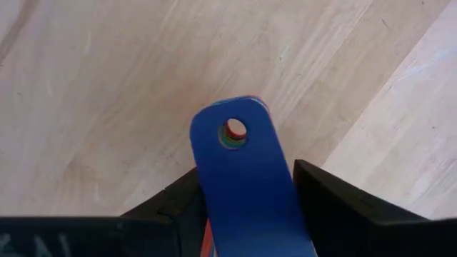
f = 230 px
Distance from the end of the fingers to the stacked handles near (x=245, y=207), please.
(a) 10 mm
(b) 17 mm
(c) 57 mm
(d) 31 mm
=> (d)
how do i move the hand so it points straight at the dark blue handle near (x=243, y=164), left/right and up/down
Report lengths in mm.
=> left by 6 mm / up by 17 mm
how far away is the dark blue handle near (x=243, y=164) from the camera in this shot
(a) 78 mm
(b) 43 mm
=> (a)
